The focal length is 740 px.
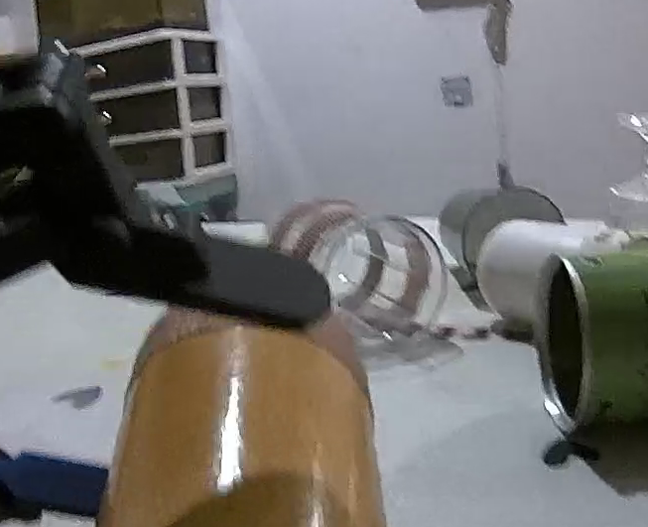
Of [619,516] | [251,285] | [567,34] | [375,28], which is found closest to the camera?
[251,285]

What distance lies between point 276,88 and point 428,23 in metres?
0.329

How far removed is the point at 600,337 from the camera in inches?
10.33

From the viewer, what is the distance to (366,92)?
136.8 centimetres

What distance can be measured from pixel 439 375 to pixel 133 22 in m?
1.135

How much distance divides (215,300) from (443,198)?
1268 mm

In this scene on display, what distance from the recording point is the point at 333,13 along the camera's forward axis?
1349 millimetres

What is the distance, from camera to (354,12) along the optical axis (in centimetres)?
133.5

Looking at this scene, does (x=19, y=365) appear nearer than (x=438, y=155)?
Yes

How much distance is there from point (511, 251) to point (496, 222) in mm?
55

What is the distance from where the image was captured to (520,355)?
38.7 centimetres

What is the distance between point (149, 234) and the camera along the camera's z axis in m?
0.125

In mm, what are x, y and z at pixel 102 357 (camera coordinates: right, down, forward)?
(-136, 57, 439)

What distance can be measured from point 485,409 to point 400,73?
43.15 inches

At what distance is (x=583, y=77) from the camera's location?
1.215 meters

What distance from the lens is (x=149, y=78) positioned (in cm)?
128.0

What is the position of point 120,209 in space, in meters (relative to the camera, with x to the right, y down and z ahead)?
(-0.034, -0.010, 0.123)

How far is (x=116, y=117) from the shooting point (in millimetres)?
1310

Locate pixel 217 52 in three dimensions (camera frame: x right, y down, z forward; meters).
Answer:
(-0.203, -0.428, 1.432)

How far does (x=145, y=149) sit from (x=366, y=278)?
3.246 ft

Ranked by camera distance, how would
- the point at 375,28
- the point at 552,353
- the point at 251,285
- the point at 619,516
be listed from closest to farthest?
the point at 251,285, the point at 619,516, the point at 552,353, the point at 375,28

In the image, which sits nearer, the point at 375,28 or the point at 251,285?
the point at 251,285

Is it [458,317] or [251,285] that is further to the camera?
[458,317]
